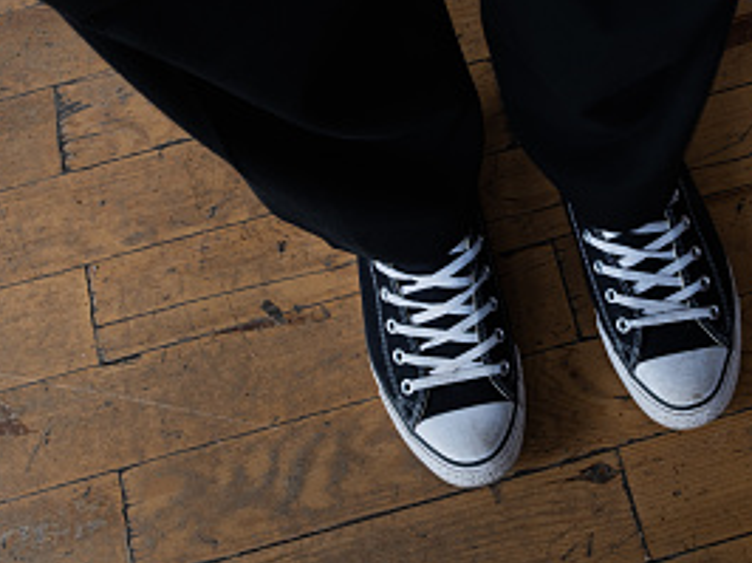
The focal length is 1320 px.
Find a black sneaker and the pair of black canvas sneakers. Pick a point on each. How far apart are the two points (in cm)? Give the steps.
Black sneaker: at (668, 309), depth ≈ 94.6 cm
Pair of black canvas sneakers: at (482, 357), depth ≈ 95.0 cm
Offset across the image ≈ 13.9 cm
Depth offset = 95.0 - 94.6 = 0.4 cm
Total distance = √(offset across the image² + depth offset²) = √(13.9² + 0.4²) = 13.9 cm
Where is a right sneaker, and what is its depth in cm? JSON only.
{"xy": [448, 363], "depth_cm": 94.7}
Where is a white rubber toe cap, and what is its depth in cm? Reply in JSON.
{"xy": [467, 431], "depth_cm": 93.4}
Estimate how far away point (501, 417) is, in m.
0.941
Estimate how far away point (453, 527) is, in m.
0.949
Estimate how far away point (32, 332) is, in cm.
102.6
